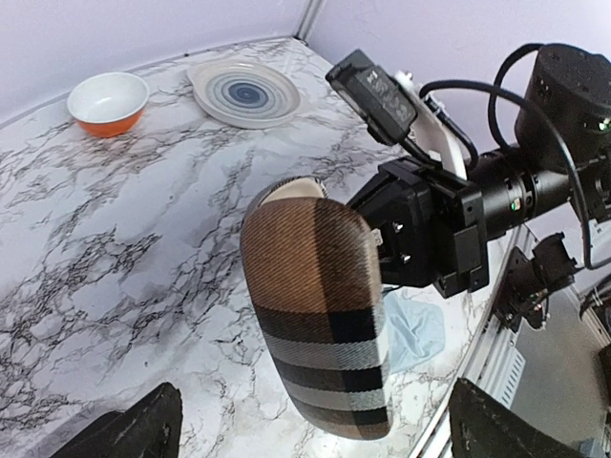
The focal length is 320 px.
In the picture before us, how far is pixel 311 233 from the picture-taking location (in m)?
0.120

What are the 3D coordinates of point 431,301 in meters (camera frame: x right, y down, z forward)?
(0.171, 0.093, 0.431)

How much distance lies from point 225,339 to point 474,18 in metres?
0.720

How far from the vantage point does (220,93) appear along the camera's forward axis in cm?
48.9

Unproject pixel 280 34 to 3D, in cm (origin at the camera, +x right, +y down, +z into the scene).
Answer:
(-8.1, -51.9, 72.3)

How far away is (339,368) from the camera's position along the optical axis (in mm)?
135

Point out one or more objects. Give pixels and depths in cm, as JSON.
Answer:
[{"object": "striped plate", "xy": [242, 93], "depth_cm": 50.8}]

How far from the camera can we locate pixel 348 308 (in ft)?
0.402

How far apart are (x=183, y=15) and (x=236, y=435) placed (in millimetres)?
667

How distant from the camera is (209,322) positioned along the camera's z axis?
31.5cm

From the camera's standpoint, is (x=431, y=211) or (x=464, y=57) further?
(x=464, y=57)

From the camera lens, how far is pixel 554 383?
1.450 feet

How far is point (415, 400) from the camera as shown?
1.130ft

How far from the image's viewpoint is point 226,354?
30.4 cm

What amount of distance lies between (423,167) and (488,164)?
4.4 cm

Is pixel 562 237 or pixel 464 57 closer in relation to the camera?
pixel 562 237

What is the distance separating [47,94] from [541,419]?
0.995 meters

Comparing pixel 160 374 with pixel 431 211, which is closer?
pixel 431 211
